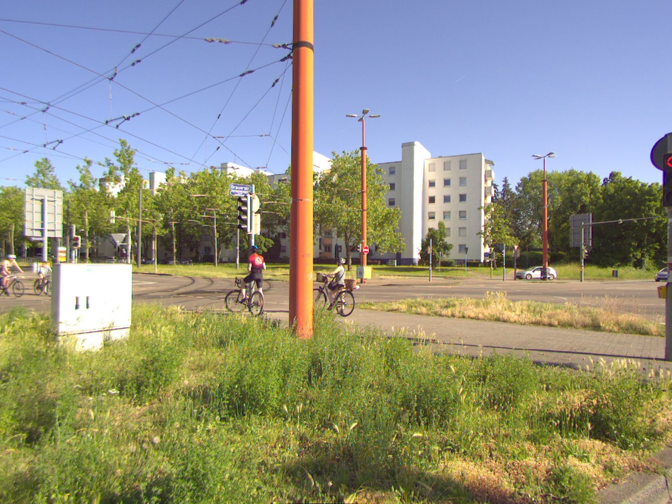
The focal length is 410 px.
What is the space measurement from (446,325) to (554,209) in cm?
7881

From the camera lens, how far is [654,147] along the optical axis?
7036 millimetres

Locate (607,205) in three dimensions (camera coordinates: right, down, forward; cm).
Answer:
(3884, -642, 6030)

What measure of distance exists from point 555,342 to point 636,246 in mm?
65994

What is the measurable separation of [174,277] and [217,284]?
7970 mm

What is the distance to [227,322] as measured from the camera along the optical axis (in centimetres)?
758

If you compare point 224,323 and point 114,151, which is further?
point 114,151

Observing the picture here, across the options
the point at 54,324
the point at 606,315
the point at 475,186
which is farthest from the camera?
the point at 475,186

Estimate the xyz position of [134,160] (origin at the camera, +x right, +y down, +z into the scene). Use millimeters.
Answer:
(-22923, -9945, 46329)

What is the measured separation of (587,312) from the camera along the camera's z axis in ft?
34.9

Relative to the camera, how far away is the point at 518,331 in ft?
29.3

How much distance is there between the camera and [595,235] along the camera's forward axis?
5982 cm

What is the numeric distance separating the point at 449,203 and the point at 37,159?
62.3 m

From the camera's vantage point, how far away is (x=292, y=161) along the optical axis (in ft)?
25.0

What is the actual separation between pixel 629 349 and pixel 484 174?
70.5m

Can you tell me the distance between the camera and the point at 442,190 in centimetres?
7283

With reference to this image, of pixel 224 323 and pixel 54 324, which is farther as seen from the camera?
pixel 224 323

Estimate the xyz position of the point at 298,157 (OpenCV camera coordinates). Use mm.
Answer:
(-689, -1671, 7596)

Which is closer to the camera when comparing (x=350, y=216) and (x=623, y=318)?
(x=623, y=318)

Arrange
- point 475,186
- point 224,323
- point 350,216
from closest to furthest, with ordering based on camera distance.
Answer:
point 224,323 → point 350,216 → point 475,186

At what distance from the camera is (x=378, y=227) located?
59.4 meters

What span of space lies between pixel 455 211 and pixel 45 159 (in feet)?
204

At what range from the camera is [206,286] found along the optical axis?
24.1 m
